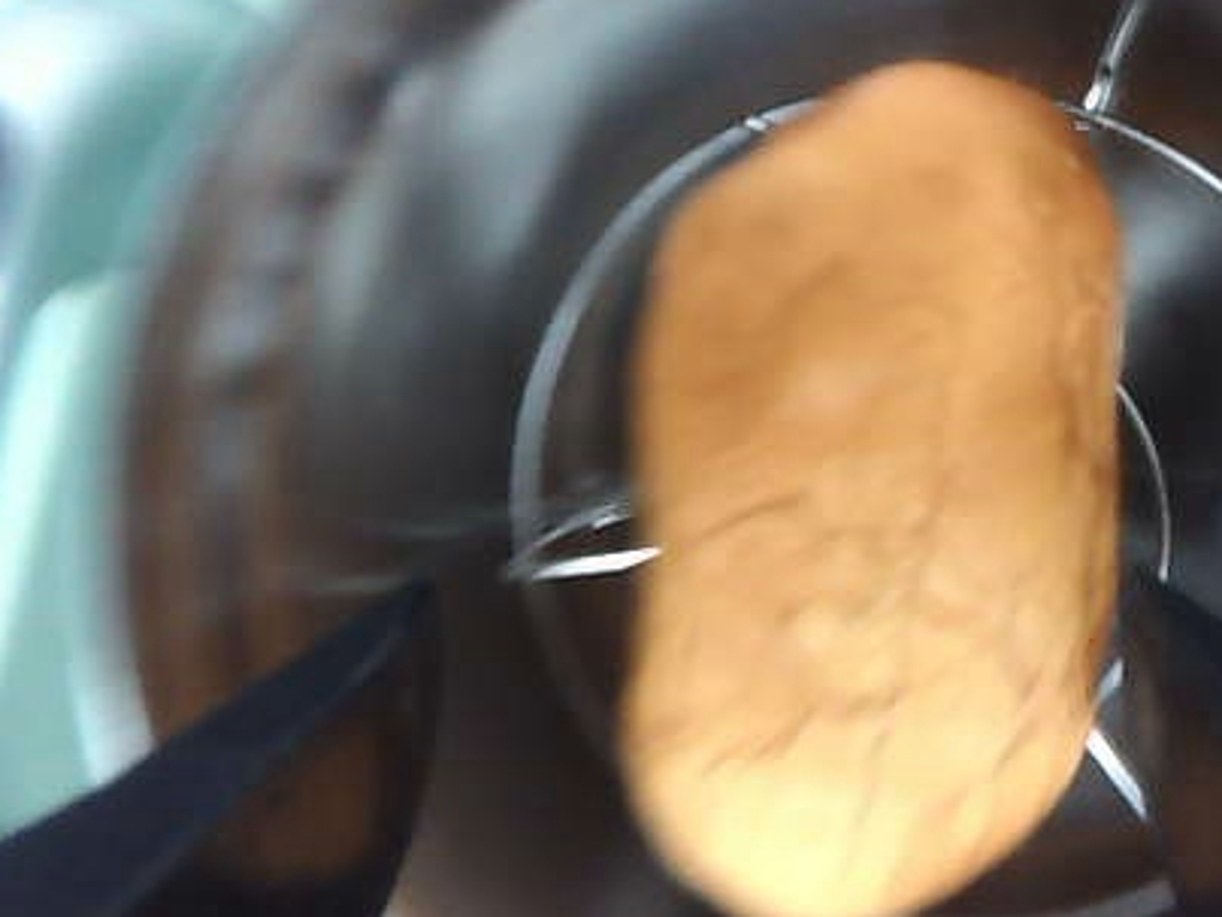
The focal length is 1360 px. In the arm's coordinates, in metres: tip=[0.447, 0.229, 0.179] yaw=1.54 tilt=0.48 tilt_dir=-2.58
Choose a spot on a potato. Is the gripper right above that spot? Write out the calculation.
Potato: at (872, 500)
Going straight down, the gripper lands at: (807, 604)
Error right in the image ~ 0.006 m
Error up in the image ~ 0.010 m
Image right, in the arm's axes = (cos(yaw), sin(yaw)) = (cos(1.54), sin(1.54)) = (0.031, 1.000)
Image up, in the arm's axes = (-sin(yaw), cos(yaw)) = (-1.000, 0.031)
Move = error right * image right + error up * image up = 0.006 * (0.031, 1.000) + 0.010 * (-1.000, 0.031) = (-0.010, 0.006) m
Goal = tip + move = (0.447, 0.229) + (-0.010, 0.006) = (0.437, 0.235) m
Length of the move = sqrt((-0.010)**2 + 0.006**2) = 0.012 m
Lined up (within 0.02 m)? 0.012 < 0.02, so yes
